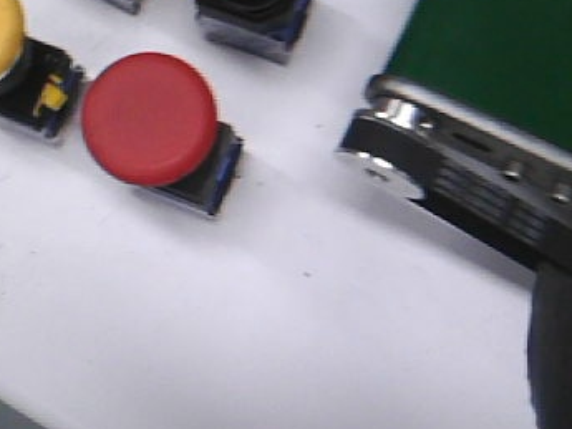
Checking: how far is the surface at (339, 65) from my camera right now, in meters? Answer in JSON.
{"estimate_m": 0.300}
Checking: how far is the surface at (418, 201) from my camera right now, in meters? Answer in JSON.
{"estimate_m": 0.245}
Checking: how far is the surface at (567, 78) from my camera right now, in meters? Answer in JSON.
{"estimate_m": 0.224}
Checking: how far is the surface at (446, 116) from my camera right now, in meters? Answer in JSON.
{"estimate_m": 0.224}
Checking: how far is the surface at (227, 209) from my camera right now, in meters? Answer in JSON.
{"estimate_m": 0.292}
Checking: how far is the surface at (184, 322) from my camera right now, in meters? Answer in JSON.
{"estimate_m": 0.285}
